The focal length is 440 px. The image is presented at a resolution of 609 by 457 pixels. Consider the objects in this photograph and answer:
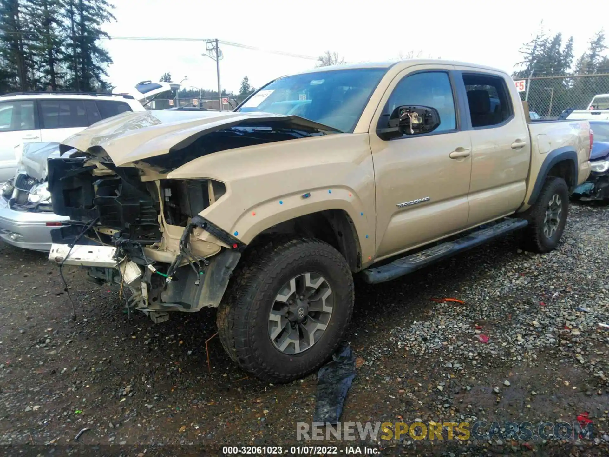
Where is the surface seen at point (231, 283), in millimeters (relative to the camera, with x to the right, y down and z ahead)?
(-428, 324, 2574)

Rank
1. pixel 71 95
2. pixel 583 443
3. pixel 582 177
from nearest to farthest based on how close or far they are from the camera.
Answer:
1. pixel 583 443
2. pixel 582 177
3. pixel 71 95

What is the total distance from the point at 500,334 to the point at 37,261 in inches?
194

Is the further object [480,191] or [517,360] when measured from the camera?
[480,191]

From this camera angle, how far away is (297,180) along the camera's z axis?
2568mm

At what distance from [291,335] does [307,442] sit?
632mm

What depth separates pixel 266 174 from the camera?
8.05 feet

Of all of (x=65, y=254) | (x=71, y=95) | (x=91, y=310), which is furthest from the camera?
(x=71, y=95)

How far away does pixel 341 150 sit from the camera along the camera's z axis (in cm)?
281

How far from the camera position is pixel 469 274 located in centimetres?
455

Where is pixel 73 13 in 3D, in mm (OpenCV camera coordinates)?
(-12889, -12004, 24422)

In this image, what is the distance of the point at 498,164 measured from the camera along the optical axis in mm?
4051

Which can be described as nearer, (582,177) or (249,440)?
(249,440)

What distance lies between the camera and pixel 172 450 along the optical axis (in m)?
2.25

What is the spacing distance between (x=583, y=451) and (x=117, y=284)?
9.10ft

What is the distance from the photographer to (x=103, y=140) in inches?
101

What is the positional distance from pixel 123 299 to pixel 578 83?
18.5 metres

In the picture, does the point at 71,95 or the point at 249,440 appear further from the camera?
the point at 71,95

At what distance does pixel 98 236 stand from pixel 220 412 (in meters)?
1.38

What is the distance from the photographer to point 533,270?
460 cm

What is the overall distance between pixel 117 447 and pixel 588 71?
43.3 metres

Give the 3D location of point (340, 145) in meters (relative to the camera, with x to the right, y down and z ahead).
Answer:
(0.23, -0.53, 2.82)

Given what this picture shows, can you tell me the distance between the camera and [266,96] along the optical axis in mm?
4070
